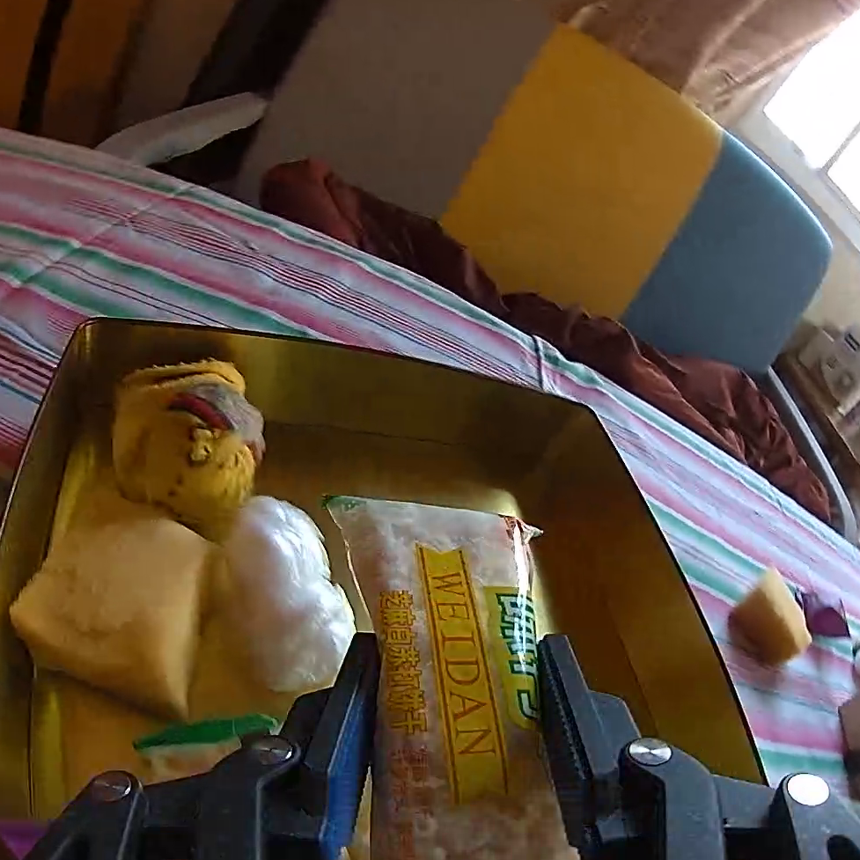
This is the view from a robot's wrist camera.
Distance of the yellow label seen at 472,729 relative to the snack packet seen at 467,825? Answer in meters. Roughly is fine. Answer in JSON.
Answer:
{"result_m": 0.02}
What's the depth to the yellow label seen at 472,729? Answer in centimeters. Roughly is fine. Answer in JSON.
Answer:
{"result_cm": 10}
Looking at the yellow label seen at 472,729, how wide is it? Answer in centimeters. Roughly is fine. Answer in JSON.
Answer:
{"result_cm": 1}
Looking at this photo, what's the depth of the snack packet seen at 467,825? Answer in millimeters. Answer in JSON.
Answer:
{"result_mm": 86}
